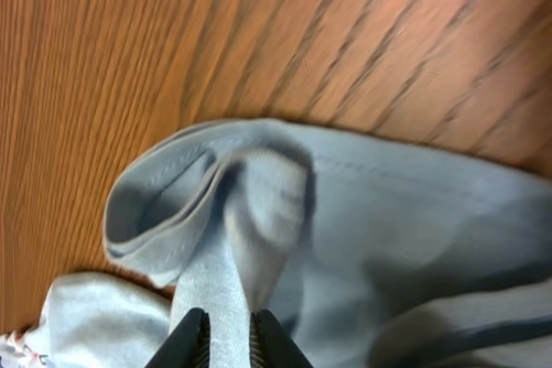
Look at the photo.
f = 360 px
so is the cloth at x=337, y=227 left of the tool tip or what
No.
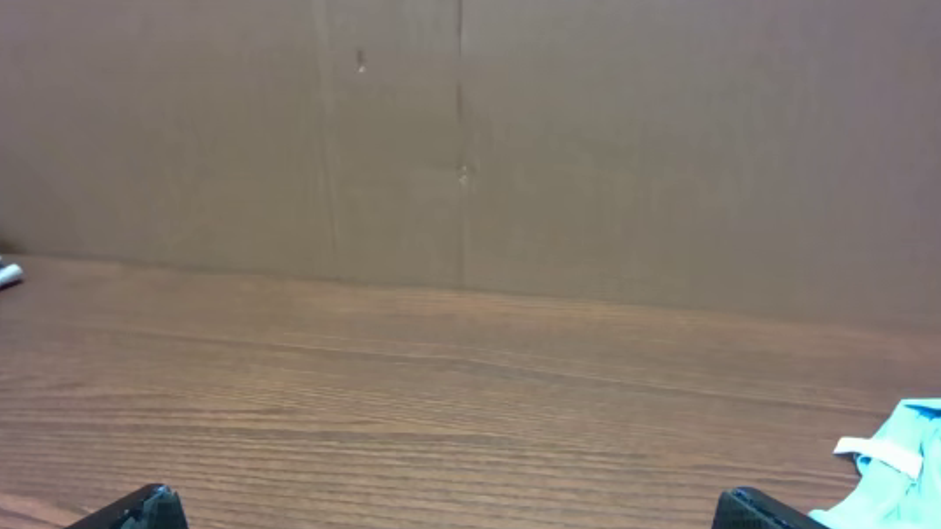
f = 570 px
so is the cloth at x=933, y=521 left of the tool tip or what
No.
